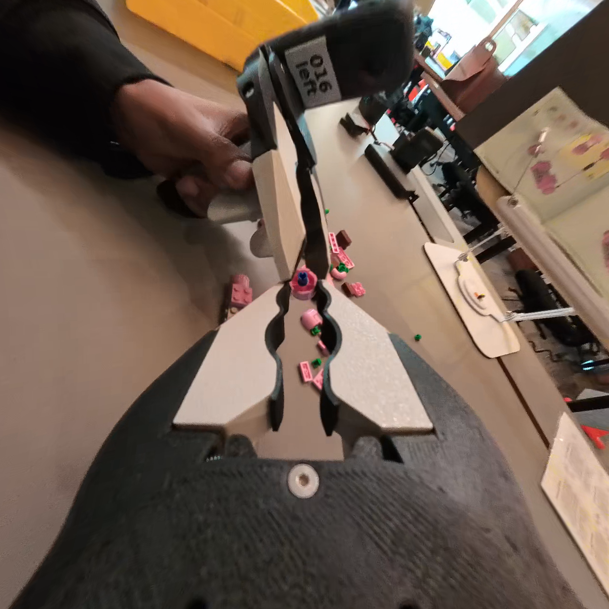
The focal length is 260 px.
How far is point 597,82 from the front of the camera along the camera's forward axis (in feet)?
0.970

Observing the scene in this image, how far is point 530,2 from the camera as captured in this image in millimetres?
4259

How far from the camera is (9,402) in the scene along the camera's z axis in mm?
125

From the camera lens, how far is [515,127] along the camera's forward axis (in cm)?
33.0

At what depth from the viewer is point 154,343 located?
169mm

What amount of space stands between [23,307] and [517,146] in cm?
51.3

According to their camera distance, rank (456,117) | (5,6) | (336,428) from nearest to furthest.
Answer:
1. (336,428)
2. (5,6)
3. (456,117)

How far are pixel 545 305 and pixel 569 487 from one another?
5.987 ft

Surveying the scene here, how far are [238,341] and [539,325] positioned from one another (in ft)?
7.855

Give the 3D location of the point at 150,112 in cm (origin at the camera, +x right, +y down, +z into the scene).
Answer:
(-10.2, -12.7, 16.9)

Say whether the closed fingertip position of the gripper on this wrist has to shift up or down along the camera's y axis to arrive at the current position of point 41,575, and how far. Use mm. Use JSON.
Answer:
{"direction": "down", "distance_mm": 59}

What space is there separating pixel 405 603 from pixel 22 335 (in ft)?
0.648

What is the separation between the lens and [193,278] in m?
0.206

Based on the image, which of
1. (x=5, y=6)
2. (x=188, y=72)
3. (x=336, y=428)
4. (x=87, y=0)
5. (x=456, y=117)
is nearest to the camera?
(x=336, y=428)

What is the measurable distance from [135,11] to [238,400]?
536 millimetres

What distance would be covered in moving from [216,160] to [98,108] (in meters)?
0.108

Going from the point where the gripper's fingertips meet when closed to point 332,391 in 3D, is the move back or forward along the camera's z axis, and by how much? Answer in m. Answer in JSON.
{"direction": "back", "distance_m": 0.080}

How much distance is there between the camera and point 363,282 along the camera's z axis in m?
0.325

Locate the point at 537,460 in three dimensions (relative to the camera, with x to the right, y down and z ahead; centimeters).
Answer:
(30.5, 20.5, 33.5)

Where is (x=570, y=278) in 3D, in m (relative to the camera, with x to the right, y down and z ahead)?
(0.319, -0.031, 0.307)

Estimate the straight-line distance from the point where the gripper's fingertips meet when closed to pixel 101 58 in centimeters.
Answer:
20.5

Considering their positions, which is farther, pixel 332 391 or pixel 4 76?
pixel 4 76

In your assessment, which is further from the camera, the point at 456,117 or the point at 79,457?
the point at 456,117

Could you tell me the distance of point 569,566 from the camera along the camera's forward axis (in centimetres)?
27.1

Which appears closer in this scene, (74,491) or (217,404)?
(217,404)

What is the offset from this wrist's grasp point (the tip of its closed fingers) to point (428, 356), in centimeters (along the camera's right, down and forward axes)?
(15.6, 8.0, 16.8)

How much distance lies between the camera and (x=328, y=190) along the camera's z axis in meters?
0.391
